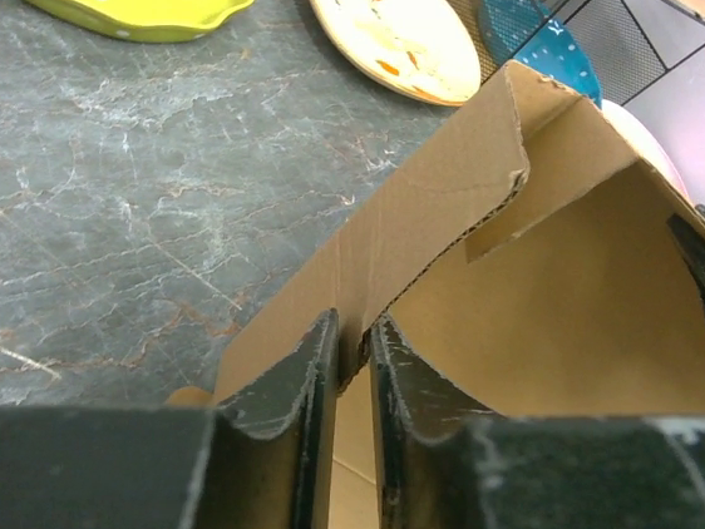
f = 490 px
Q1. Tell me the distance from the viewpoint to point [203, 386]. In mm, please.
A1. Approximately 236 mm.

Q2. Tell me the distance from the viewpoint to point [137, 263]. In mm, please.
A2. Approximately 244 mm.

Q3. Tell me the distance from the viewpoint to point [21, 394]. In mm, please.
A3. Approximately 197 mm.

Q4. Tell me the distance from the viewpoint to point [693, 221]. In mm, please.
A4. Approximately 170 mm.

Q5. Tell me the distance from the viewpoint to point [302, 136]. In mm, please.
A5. Approximately 344 mm.

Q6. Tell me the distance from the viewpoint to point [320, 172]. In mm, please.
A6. Approximately 339 mm.

